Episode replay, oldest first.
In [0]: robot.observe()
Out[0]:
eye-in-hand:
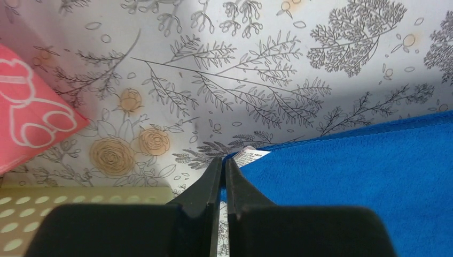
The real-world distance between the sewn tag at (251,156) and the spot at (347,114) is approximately 90 mm.
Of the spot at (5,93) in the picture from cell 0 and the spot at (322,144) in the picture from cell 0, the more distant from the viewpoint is the spot at (322,144) in the picture from cell 0.
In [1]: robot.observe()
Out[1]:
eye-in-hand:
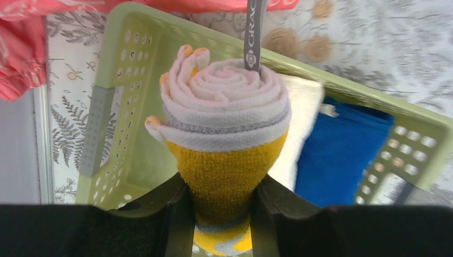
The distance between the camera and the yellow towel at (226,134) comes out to 87 mm.
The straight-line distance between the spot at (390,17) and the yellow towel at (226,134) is 263 mm.
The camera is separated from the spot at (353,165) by 224 mm.
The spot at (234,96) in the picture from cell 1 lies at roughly 91 mm from the camera.
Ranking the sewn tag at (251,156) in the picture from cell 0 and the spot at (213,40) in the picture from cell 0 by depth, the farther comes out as the sewn tag at (251,156) in the picture from cell 0.
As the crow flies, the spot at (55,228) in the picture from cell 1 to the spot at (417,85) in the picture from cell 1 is 343 mm.
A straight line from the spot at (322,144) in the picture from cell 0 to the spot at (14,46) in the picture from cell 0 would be 250 mm long.
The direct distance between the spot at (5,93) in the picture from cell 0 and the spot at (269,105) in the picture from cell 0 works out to 179 mm.
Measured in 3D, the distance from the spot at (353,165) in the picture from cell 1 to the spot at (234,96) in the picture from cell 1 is 185 mm.
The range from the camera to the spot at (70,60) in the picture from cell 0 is 170 mm.
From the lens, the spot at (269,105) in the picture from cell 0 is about 190 mm away.
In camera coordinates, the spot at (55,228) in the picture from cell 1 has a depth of 32 mm.
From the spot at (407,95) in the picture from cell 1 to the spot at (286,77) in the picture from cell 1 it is 176 mm.
